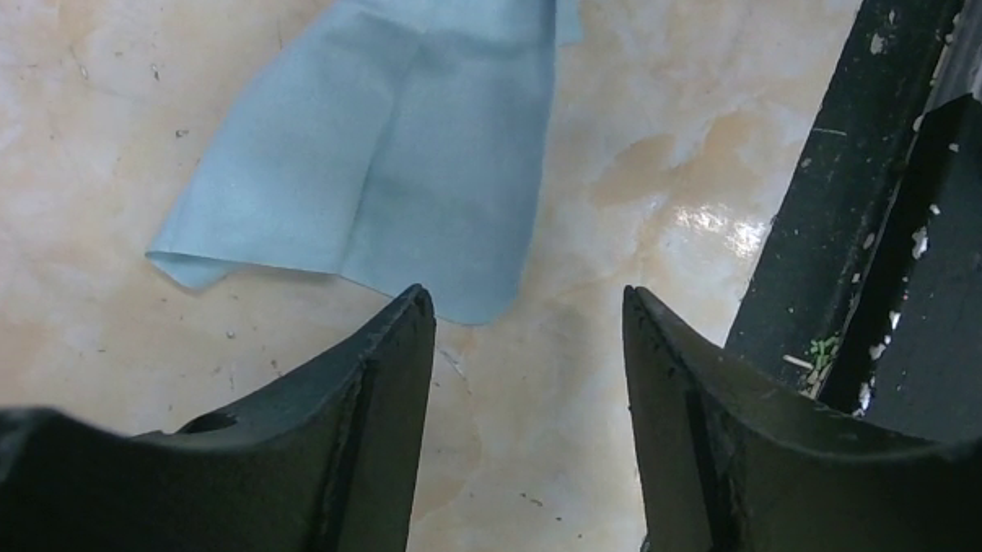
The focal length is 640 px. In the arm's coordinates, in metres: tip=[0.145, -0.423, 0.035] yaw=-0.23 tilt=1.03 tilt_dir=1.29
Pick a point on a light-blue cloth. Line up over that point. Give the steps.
Light-blue cloth: at (377, 160)
Going straight down, the gripper lands at: (522, 306)
Offset right in the picture ≈ -0.040 m
Offset up in the picture ≈ 0.038 m
Picture right, in the arm's axes = (cos(yaw), sin(yaw)) = (cos(-0.23), sin(-0.23)) = (0.974, -0.228)
Picture up, in the arm's axes = (-sin(yaw), cos(yaw)) = (0.228, 0.974)
Move = offset right · picture right + offset up · picture up = -0.040 · (0.974, -0.228) + 0.038 · (0.228, 0.974) = (-0.030, 0.046) m
Target = tip + move = (0.145, -0.423) + (-0.030, 0.046) = (0.115, -0.377) m
Length of the move = √((-0.030)² + 0.046²) = 0.055 m
Lined up already (within 0.02 m)? 0.055 ≥ 0.02, so no
